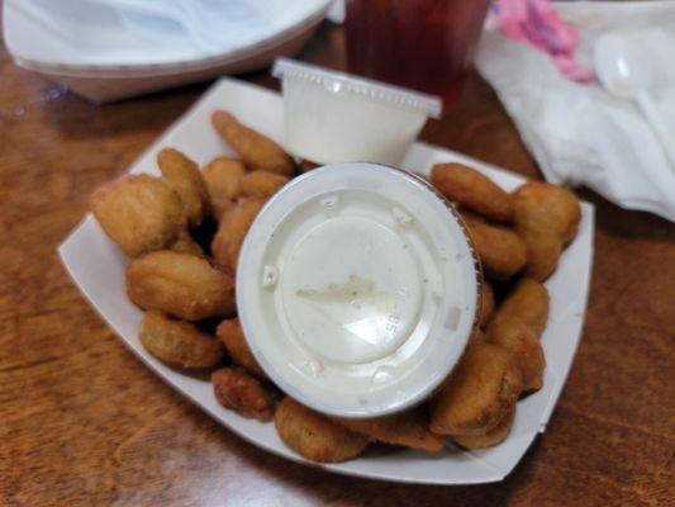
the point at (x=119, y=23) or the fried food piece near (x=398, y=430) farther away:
the point at (x=119, y=23)
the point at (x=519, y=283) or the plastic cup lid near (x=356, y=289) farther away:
the point at (x=519, y=283)
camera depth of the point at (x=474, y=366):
25.8cm
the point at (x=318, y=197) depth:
26.6cm
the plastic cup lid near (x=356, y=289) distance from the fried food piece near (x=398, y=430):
4.2cm
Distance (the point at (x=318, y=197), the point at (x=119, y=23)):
17.4cm
